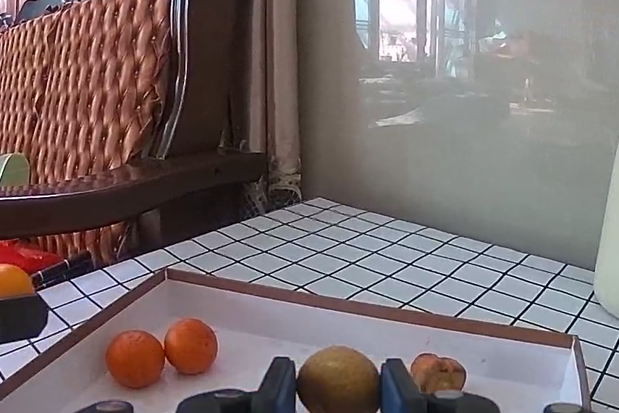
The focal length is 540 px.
### Is the round fruit @ (192,345) less wide than 0.07 metres?
yes

### If the shallow white brown-edged cardboard tray @ (522,367) stays put, which way does the round fruit @ (192,345) go to reach it, right or left?
right

